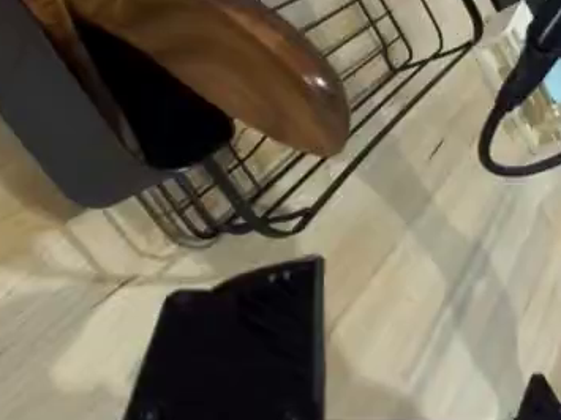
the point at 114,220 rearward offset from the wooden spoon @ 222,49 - 0.181 m.
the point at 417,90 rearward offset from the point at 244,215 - 0.326 m.
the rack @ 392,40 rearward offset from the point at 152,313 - 0.267 m.
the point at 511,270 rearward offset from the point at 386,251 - 0.145 m.
